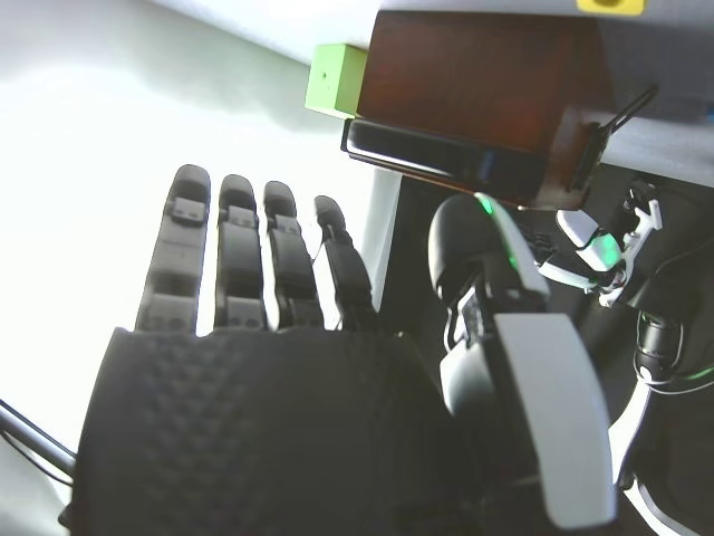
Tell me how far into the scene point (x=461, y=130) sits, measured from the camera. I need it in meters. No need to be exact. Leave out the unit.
0.24
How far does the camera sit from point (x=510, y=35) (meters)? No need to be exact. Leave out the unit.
0.21
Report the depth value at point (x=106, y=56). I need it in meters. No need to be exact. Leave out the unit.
0.41
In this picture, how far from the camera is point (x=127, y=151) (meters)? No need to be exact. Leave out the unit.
0.46
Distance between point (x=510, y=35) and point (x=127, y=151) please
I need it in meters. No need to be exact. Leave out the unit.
0.46
